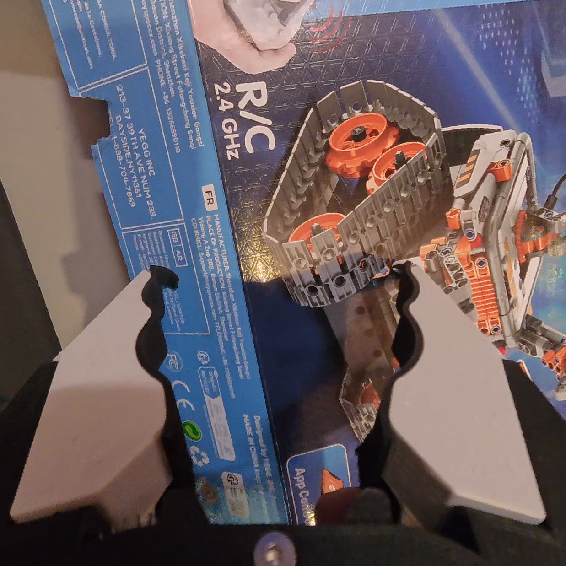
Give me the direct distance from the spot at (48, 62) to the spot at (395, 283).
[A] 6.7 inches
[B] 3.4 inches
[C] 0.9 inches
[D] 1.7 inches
[A] 6.7 inches
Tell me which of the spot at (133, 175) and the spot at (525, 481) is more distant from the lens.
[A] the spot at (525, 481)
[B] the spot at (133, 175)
[B] the spot at (133, 175)
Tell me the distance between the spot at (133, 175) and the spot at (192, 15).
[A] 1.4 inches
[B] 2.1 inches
[B] 2.1 inches
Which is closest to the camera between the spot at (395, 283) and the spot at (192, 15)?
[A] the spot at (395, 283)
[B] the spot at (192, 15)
[B] the spot at (192, 15)
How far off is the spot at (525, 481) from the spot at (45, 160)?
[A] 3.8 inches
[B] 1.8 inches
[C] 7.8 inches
[C] 7.8 inches
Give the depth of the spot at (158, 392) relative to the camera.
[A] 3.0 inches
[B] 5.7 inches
[A] 3.0 inches
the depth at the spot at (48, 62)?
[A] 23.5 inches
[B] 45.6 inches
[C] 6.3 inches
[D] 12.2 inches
[C] 6.3 inches
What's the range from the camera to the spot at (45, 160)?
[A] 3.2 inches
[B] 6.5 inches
[B] 6.5 inches
